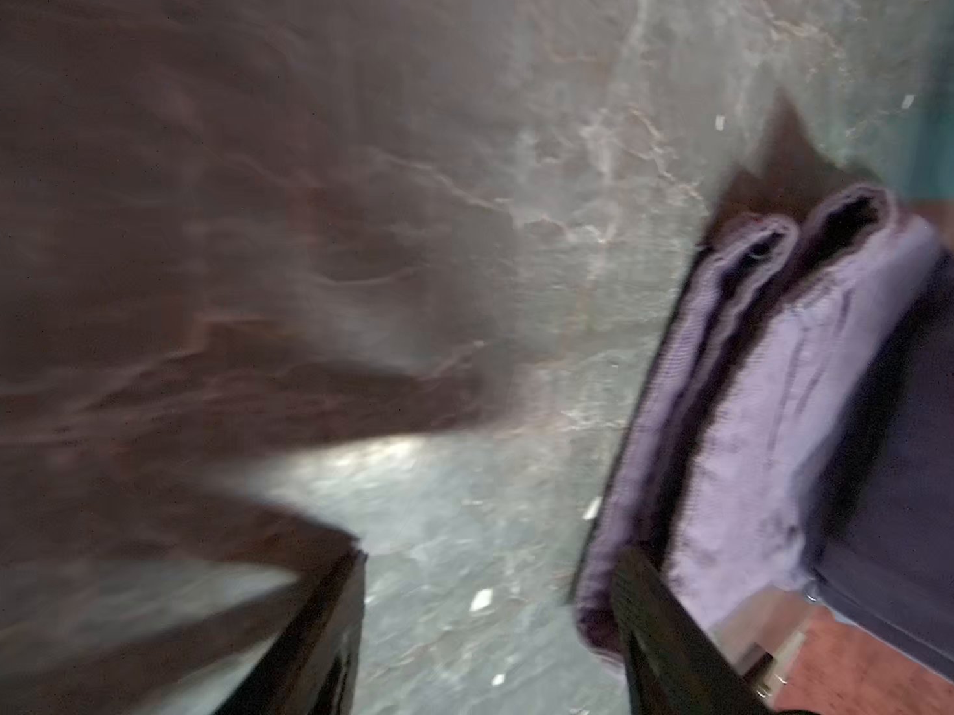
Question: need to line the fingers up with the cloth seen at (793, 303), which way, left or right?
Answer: right

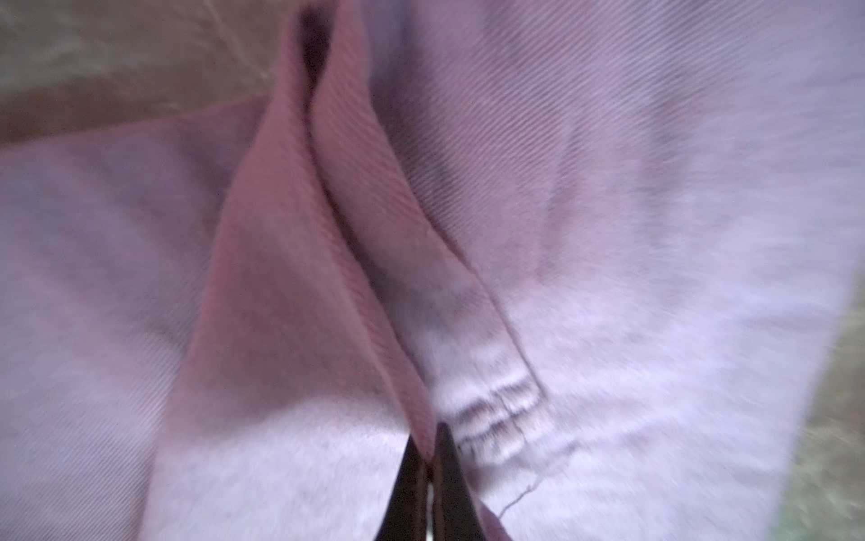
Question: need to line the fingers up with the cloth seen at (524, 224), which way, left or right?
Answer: right

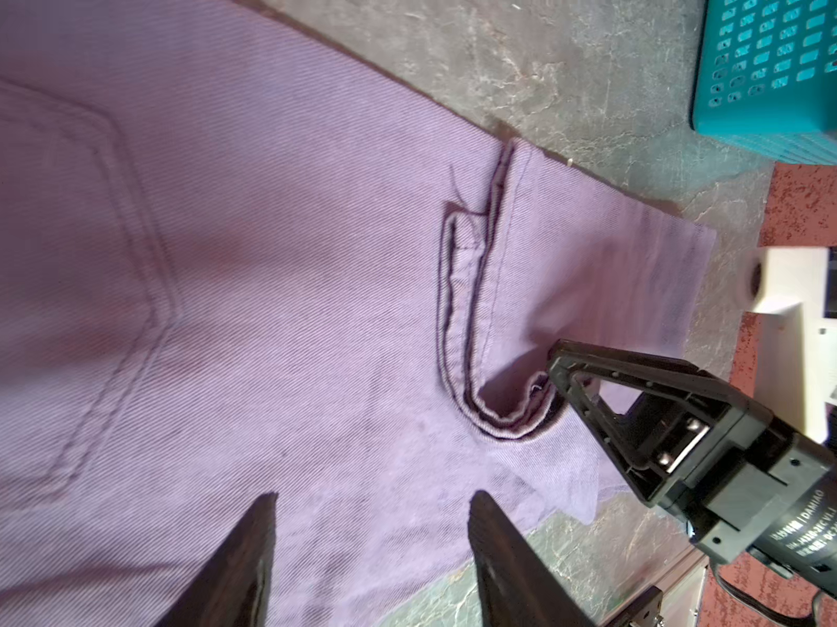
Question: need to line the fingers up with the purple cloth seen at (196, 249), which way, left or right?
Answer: left

